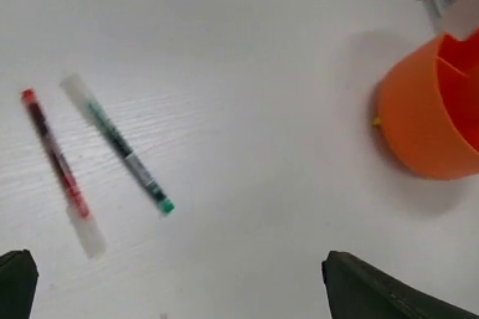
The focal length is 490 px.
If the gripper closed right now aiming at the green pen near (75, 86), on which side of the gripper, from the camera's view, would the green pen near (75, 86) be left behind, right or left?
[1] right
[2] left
[2]
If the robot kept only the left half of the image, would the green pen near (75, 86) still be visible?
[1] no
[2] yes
[2]
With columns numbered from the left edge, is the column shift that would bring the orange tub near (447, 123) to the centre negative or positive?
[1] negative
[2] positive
[1]
